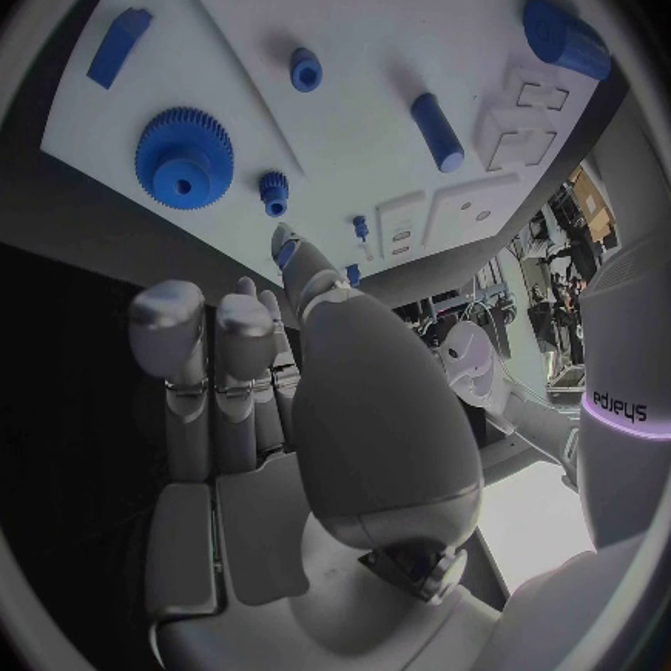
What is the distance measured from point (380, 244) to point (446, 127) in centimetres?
18.9

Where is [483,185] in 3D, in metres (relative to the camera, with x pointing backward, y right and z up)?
(-0.167, 0.161, 0.126)

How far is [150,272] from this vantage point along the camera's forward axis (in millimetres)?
173

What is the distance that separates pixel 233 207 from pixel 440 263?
0.40 m

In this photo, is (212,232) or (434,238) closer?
(212,232)

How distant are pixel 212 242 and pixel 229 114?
0.11 metres

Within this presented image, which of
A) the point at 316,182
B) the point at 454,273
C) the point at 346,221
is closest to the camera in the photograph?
the point at 316,182

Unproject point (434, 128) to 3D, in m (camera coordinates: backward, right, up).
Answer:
(-0.078, 0.052, 0.084)

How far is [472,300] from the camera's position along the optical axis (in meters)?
1.28

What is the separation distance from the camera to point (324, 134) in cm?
9.7

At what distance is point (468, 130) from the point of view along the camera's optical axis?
4.30 inches

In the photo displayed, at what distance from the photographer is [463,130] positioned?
4.31 inches

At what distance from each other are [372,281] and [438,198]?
23.6cm

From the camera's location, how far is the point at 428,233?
9.78 inches

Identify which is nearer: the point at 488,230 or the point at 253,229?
the point at 253,229

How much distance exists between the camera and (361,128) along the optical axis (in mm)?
98

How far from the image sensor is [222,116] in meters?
0.08

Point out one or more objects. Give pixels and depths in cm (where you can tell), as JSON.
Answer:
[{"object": "blue peg", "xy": [437, 130], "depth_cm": 7.8}, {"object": "thick blue cylinder", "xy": [562, 37]}, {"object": "large blue gear", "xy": [185, 158], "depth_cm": 7.2}, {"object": "small blue gear", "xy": [273, 190], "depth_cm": 12.2}]
